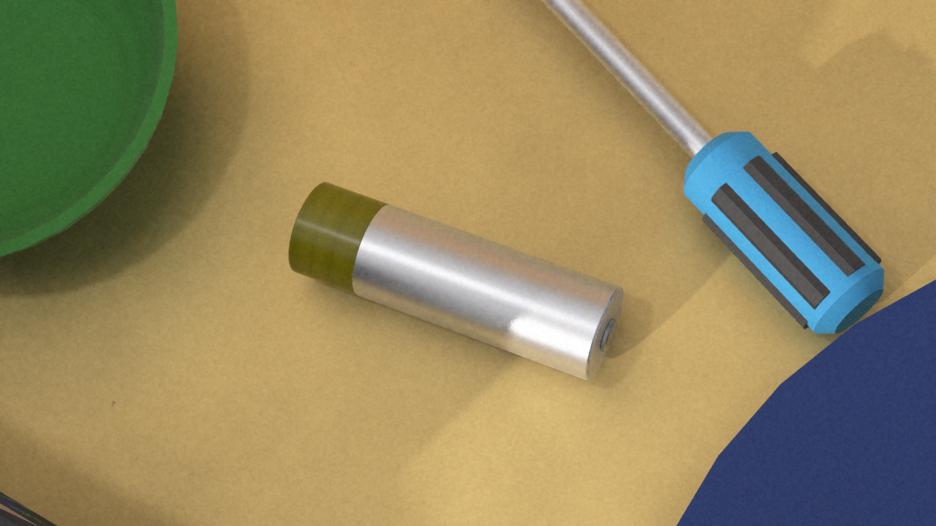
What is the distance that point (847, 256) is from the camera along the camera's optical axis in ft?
1.245

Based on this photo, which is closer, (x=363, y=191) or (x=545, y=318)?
(x=545, y=318)

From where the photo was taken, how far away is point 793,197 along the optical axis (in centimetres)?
38.5

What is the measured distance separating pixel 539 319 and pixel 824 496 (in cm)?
6.7

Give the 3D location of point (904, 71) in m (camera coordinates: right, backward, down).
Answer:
(0.096, -0.411, -0.042)

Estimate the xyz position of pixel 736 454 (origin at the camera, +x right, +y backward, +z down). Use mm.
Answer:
(52, -366, 37)

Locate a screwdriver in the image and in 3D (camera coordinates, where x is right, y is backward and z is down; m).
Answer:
[751, 199], at (0.059, -0.387, -0.013)

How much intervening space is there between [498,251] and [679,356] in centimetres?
4.5

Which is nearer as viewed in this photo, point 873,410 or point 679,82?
point 873,410

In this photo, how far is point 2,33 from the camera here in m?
0.446

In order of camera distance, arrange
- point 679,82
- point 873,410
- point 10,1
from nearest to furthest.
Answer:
point 873,410 < point 679,82 < point 10,1

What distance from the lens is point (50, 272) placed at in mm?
429

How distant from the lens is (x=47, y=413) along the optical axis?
0.418 metres

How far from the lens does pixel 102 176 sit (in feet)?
1.378

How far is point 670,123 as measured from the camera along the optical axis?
1.320 ft

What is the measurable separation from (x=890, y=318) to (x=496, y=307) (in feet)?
0.261

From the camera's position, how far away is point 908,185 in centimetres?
40.3

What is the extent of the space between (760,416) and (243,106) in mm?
144
